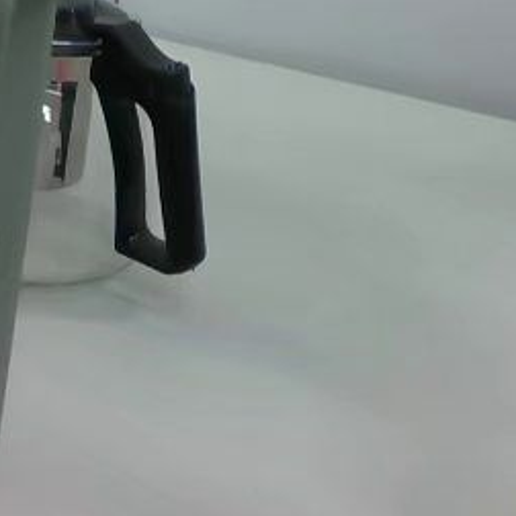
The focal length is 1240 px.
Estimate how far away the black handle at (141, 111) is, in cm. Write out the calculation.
Actual size ≈ 11.7 cm
Opposite edges: (119, 9), (178, 273)
Size in pixels = √((178 − 119)² + (273 − 9)²) = 271 px
Distance = focal length × actual size ÷ size in pixels = 1240 × 11.7 ÷ 271 = 53.5 cm
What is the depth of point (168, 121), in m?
0.513
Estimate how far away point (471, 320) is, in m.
0.582
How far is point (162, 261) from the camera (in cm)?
53.7
